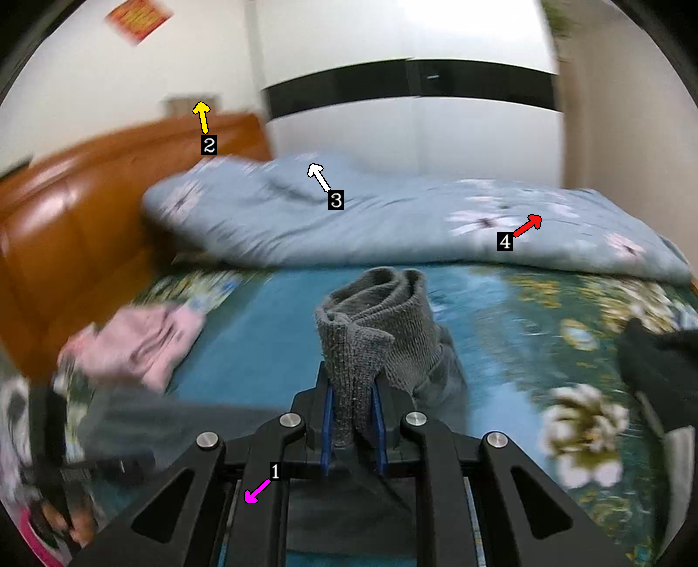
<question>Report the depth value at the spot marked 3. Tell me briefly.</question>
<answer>Roughly 112.7 cm from the viewpoint.</answer>
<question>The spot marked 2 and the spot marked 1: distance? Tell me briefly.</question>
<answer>~180.4 cm</answer>
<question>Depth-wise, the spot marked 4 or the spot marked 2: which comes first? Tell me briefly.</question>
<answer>The spot marked 4 is closer.</answer>
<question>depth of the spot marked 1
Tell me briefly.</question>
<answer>4.5 cm, roughly.</answer>
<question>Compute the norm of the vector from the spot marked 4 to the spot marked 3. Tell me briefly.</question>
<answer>I get 98.1 cm.</answer>
